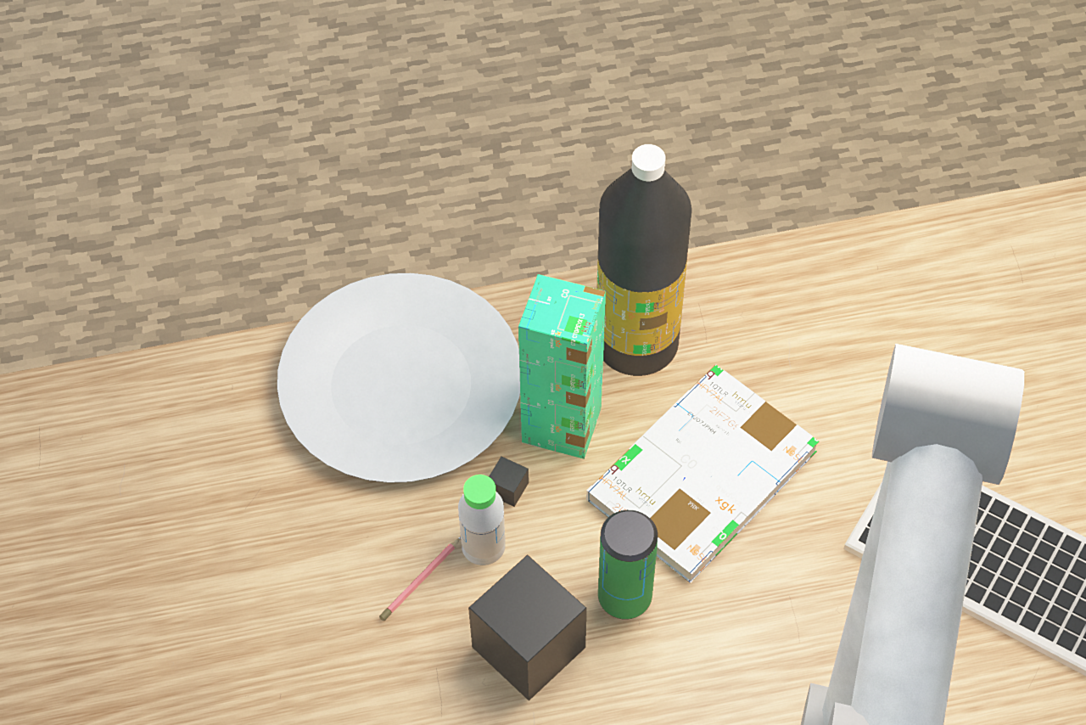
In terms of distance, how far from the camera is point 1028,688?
185.1 cm

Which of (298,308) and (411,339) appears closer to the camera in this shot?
(411,339)

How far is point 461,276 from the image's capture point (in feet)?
9.557

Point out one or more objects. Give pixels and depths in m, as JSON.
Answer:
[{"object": "bottle", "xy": [643, 264], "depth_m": 1.864}, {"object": "block", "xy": [509, 480], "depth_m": 1.937}]

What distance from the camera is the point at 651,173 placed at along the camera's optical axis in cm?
179.1

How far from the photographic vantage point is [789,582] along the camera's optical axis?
6.268ft

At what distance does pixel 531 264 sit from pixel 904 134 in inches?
24.73

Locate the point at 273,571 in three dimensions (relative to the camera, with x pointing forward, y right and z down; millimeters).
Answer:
(1920, -264, 205)

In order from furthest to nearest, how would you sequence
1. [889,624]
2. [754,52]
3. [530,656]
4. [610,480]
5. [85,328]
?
[754,52]
[85,328]
[610,480]
[530,656]
[889,624]

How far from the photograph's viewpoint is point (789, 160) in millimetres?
3024

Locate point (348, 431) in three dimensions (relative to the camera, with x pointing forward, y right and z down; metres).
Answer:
(1.997, -0.198, 0.070)

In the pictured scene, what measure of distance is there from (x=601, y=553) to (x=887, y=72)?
5.048 ft

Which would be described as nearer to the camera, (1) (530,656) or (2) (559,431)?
(1) (530,656)

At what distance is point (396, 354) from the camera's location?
204.7cm

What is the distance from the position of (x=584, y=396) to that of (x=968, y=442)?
58.3 cm

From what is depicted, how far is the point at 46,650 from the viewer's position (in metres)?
1.878

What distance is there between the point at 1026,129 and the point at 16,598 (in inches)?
71.07

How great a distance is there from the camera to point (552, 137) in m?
3.049
